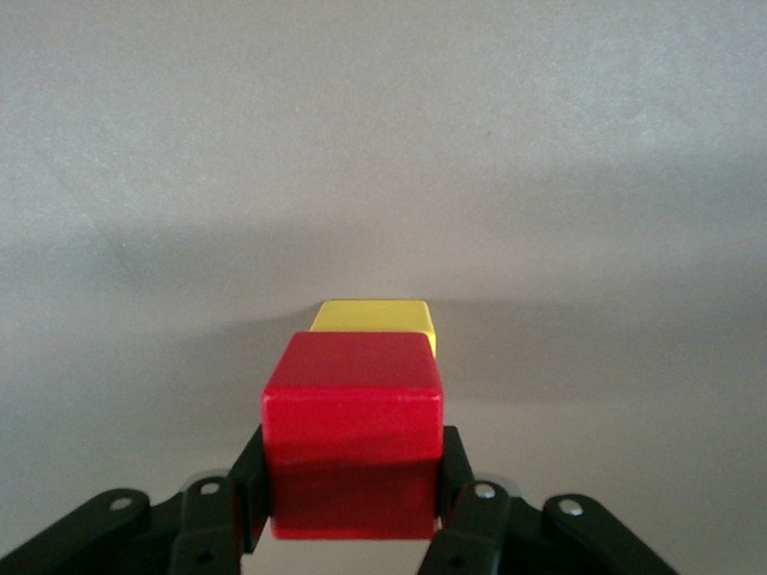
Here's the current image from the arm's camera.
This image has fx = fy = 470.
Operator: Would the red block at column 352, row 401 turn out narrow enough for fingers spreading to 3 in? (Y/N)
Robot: Y.
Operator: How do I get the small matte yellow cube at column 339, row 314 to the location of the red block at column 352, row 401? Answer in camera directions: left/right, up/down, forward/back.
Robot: Right by 0 in, down by 1 in, back by 3 in.
